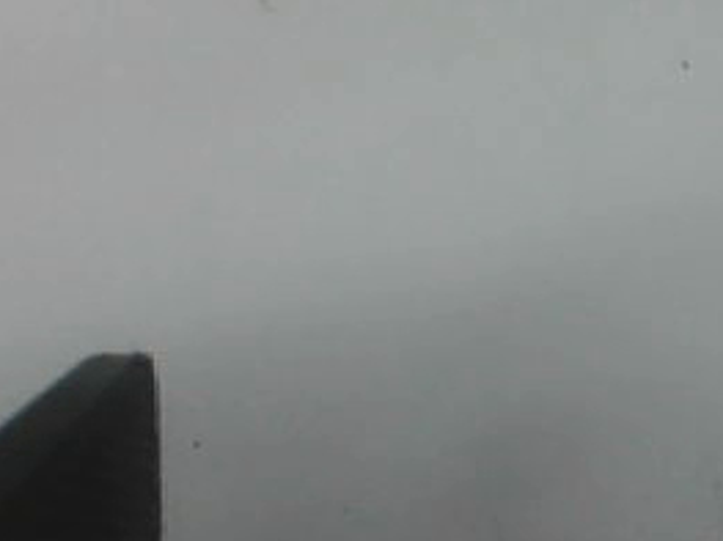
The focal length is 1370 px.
distance from camera to the spot at (x=218, y=133)? No need to be exact. 256 millimeters
distance camera the spot at (x=6, y=17)
No need to be exact. 246 millimeters
What's the range from the camera to the spot at (x=474, y=539)? No need to be exact. 277 millimeters
Please report the distance between the lens and the spot at (x=592, y=179). No need to be exact. 275 millimeters
What's the z-distance of the spot at (x=449, y=6) from the camera? No need to be exact. 264 millimeters
Please tell me the depth of the spot at (x=6, y=130) as seen from the camera. No need to be exact. 248 millimeters
I'd like the distance from the camera to the spot at (x=432, y=470). No need to be exact. 274 millimeters
What's the distance between the spot at (x=449, y=6) and the spot at (x=218, y=133)? No need to be exact. 51 millimeters
